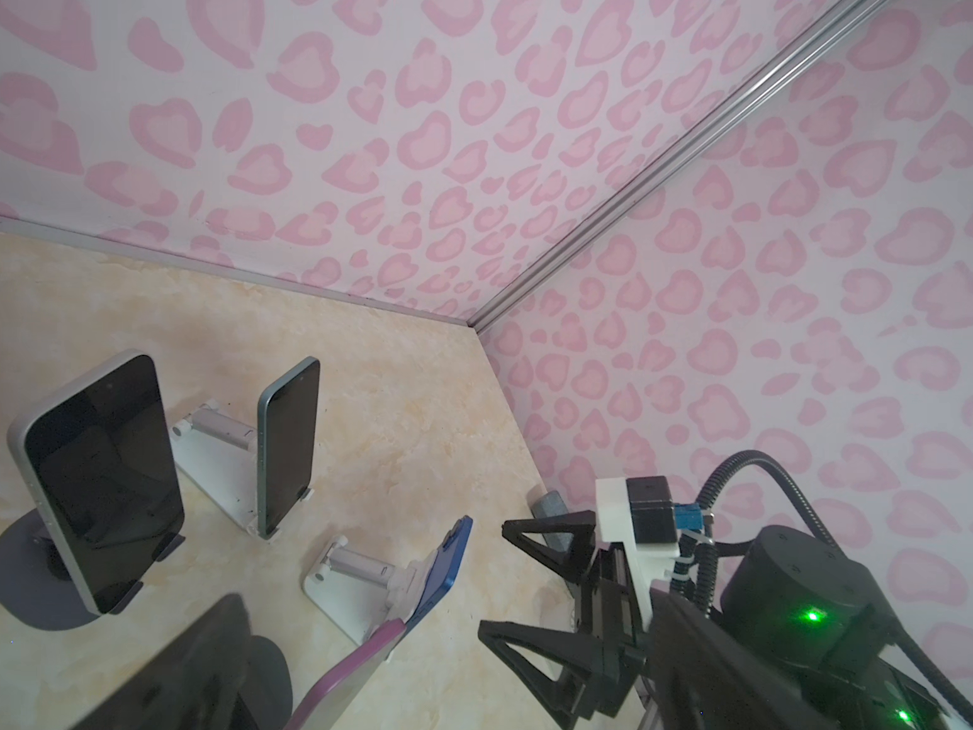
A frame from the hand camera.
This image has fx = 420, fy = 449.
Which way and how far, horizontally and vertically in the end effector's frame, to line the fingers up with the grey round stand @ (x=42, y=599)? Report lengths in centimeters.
26.5 to the left, 15.7 down
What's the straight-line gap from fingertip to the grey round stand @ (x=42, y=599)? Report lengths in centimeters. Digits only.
33.1
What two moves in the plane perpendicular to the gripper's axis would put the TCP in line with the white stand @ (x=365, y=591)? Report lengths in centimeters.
8.7 to the left, 29.2 down
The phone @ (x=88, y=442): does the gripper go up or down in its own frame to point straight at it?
down
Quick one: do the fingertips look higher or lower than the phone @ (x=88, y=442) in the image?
lower
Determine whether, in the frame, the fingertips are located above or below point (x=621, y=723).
above
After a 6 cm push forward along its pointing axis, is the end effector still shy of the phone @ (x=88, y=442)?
yes
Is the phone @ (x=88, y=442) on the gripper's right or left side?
left
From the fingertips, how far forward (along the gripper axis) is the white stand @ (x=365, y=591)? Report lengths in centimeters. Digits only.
23.2
